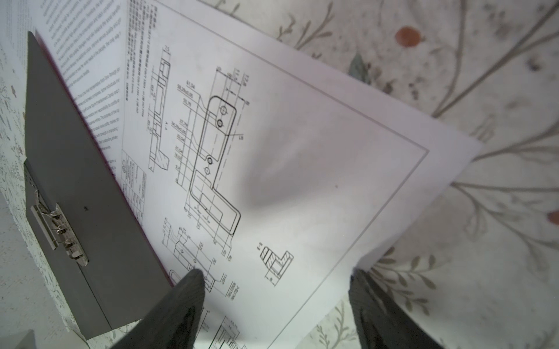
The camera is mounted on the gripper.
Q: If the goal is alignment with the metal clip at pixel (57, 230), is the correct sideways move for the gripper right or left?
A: left
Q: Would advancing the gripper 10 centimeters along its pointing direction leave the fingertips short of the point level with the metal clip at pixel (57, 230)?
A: yes
